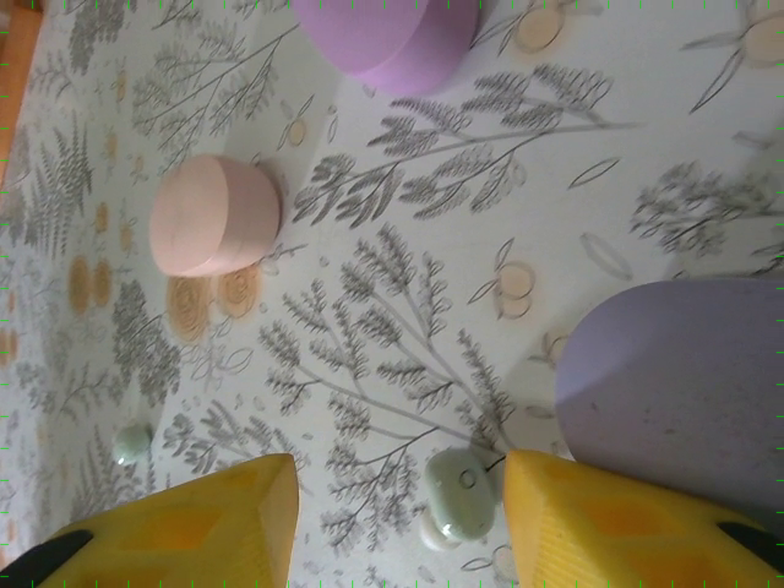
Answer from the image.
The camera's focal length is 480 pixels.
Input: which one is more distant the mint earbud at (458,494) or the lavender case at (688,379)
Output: The mint earbud
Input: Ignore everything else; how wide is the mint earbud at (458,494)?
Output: About 16 millimetres
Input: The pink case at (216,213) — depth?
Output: About 157 millimetres
